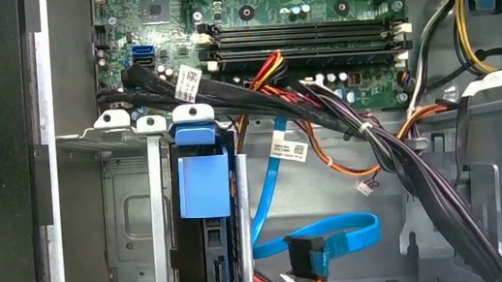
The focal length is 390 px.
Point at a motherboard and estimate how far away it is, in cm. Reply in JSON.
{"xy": [209, 1], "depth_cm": 30.0}
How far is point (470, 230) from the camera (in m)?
0.197
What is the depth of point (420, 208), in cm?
25.9
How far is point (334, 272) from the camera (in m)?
0.321
